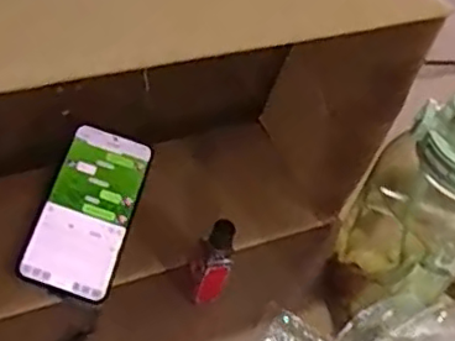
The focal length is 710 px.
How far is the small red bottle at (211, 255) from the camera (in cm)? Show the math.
Edge pixels: (231, 220), (196, 303)
Physical size parallel to the image plane ≈ 6.9 cm
Apparent size = √((231 − 196)² + (303 − 220)²) = 90 px
Depth = focal length × physical size / apparent size = 710 × 6.9 / 90 = 54.4 cm
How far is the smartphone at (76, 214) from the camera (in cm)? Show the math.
Edge pixels: (115, 133), (57, 292)
Physical size parallel to the image plane ≈ 14.2 cm
Apparent size = √((115 − 57)² + (292 − 133)²) = 169 px
Depth = focal length × physical size / apparent size = 710 × 14.2 / 169 = 59.7 cm
